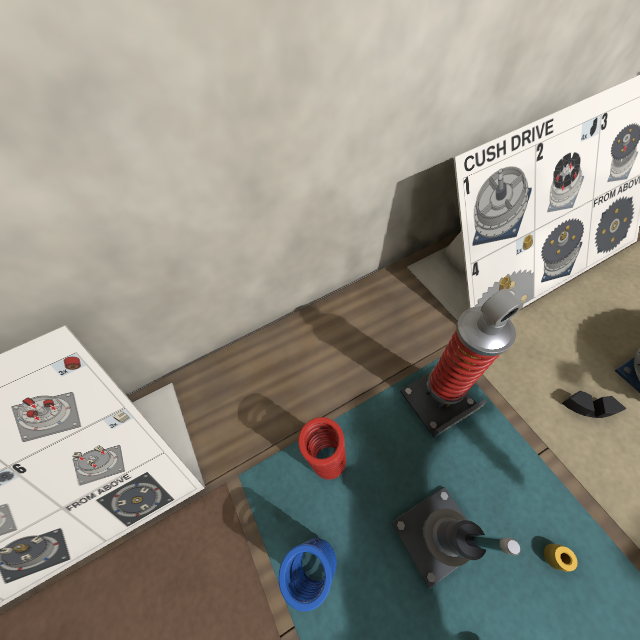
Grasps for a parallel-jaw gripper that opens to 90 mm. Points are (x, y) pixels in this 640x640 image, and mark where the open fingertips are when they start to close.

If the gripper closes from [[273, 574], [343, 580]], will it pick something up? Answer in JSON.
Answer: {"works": true}

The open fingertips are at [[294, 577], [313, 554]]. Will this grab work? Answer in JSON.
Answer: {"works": false, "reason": "too_narrow"}

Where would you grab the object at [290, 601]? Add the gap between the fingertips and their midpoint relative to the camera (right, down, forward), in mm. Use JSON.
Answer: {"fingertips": [[286, 541], [333, 606]], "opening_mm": 74, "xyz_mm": [-12, 265, 344]}

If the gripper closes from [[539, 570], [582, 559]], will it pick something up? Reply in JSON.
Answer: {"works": true}

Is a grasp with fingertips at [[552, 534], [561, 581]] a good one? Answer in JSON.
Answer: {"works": true}

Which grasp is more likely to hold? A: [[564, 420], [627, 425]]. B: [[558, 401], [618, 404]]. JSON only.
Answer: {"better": "B", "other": "slips"}

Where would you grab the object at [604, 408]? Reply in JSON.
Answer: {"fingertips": [[592, 394], [604, 423]]}

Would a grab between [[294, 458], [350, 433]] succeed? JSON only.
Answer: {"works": true}

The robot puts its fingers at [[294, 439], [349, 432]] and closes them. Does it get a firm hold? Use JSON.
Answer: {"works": true}

